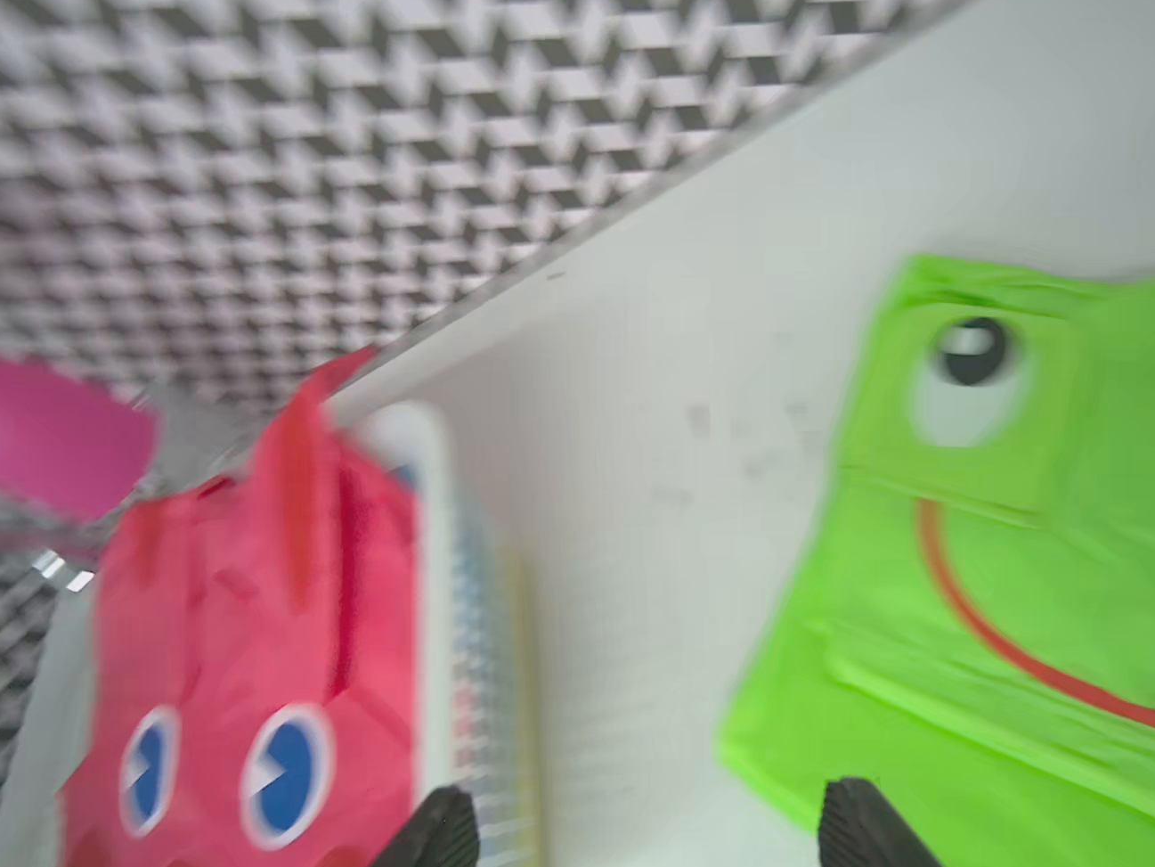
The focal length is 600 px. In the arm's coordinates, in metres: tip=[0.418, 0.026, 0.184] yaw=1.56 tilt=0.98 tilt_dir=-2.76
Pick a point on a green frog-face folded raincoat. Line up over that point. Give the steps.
Green frog-face folded raincoat: pixel (1146, 551)
Where the gripper would land: (810, 763)
Gap right in the image ~ 0.111 m
Gap up in the image ~ 0.061 m
Image right, in the arm's axes = (cos(yaw), sin(yaw)) = (cos(1.56), sin(1.56)) = (0.011, 1.000)
Image up, in the arm's axes = (-sin(yaw), cos(yaw)) = (-1.000, 0.011)
Move = gap right * image right + gap up * image up = 0.111 * (0.011, 1.000) + 0.061 * (-1.000, 0.011) = (-0.060, 0.112) m
Target = tip + move = (0.418, 0.026) + (-0.060, 0.112) = (0.358, 0.138) m
Length of the move = sqrt((-0.060)**2 + 0.112**2) = 0.127 m
Lined up before moving (within 0.02 m)? 0.127 >= 0.02, so no
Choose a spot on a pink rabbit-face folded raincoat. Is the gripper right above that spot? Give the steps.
Pink rabbit-face folded raincoat: pixel (239, 644)
Where the gripper would land: (810, 763)
Gap right in the image ~ -0.235 m
Gap up in the image ~ 0.041 m
Image right, in the arm's axes = (cos(yaw), sin(yaw)) = (cos(1.56), sin(1.56)) = (0.011, 1.000)
Image up, in the arm's axes = (-sin(yaw), cos(yaw)) = (-1.000, 0.011)
Move = gap right * image right + gap up * image up = -0.235 * (0.011, 1.000) + 0.041 * (-1.000, 0.011) = (-0.044, -0.235) m
Target = tip + move = (0.418, 0.026) + (-0.044, -0.235) = (0.374, -0.209) m
Length of the move = sqrt((-0.044)**2 + (-0.235)**2) = 0.239 m
Lined up (within 0.02 m)? 0.239 >= 0.02, so no
